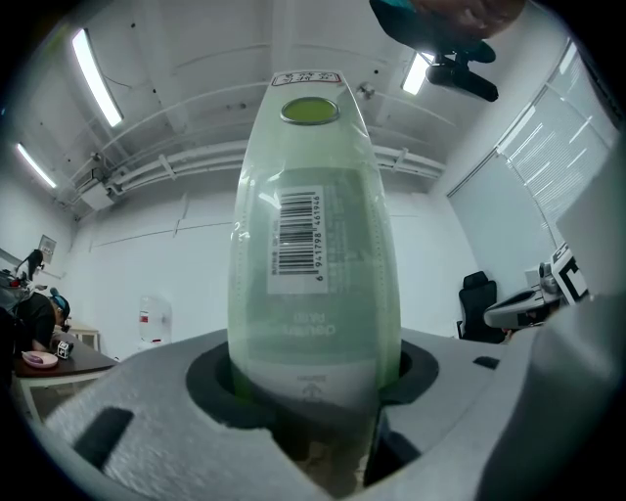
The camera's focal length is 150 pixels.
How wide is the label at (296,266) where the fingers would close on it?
Roughly 2.6 cm.

